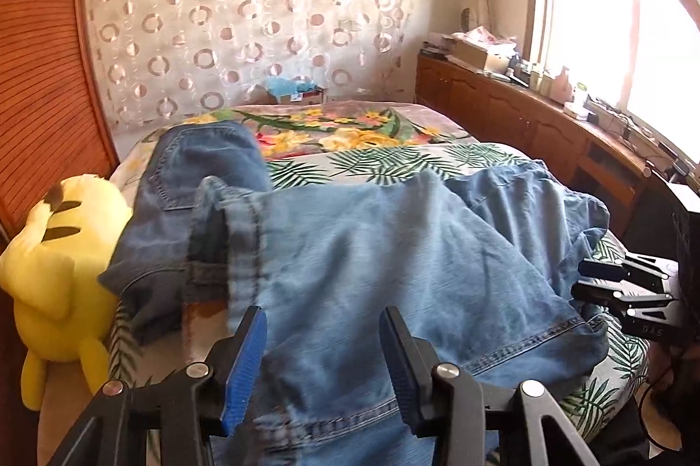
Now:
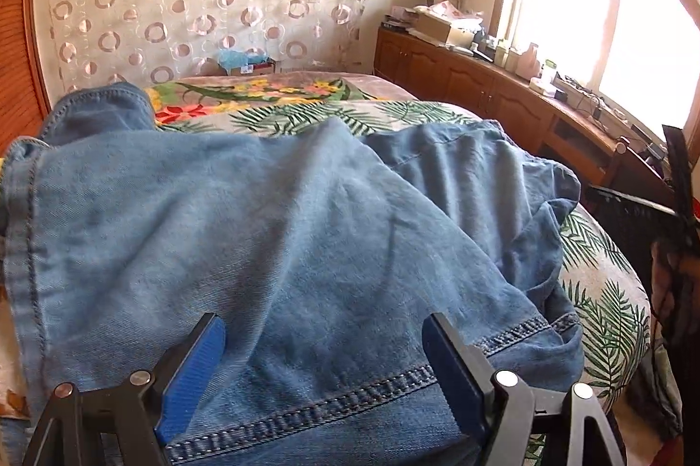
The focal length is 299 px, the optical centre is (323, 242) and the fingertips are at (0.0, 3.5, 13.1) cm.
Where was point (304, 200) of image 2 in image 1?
[428, 238]
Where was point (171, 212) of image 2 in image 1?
[345, 247]
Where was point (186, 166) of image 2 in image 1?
[347, 212]
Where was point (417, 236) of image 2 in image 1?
[501, 264]
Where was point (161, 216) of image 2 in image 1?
[338, 250]
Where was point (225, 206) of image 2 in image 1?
[379, 243]
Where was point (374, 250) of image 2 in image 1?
[476, 274]
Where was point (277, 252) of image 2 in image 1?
[422, 275]
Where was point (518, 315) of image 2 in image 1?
[565, 315]
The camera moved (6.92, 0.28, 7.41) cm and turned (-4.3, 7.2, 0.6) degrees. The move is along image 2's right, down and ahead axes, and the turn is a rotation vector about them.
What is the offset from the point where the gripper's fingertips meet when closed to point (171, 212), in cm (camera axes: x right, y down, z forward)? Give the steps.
Match in image 1: (345, 247)
Lens distortion: too large to triangulate
Depth ≈ 14.5 cm
Right of the camera ≈ -8.2 cm
Down from the camera ≈ -1.6 cm
From the fingertips = (right, down, depth) − fingertips = (-8.2, -1.6, 14.5) − (0.0, 3.5, 13.1) = (-8.2, -5.1, 1.4) cm
Between the fingers? no
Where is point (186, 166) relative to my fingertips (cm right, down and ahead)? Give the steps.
Match in image 1: (347, 212)
Lens distortion: too large to triangulate
Depth ≈ 16.2 cm
Right of the camera ≈ -8.3 cm
Down from the camera ≈ -4.5 cm
From the fingertips = (right, down, depth) − fingertips = (-8.3, -4.5, 16.2) − (0.0, 3.5, 13.1) = (-8.3, -8.0, 3.1) cm
Between the fingers? no
